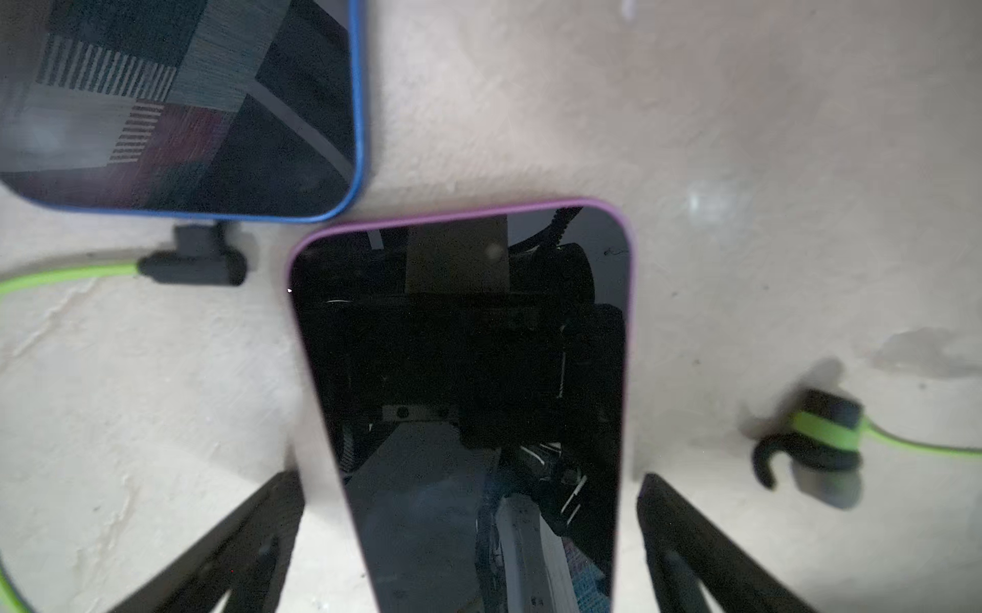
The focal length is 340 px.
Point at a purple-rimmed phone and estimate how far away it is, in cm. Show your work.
Location: (462, 315)
Opposite edges: (321, 405), (623, 405)
Size in pixels = 623 - 321 = 302 px
Physical size: about 7.8 cm
Distance from the camera = focal length * physical size / size in pixels = 340 * 7.8 / 302 = 8.8 cm
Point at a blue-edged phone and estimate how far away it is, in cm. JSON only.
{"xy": [175, 107], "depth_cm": 6.2}
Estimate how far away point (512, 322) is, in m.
0.083
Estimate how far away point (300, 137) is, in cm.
6.4
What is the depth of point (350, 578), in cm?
10.5
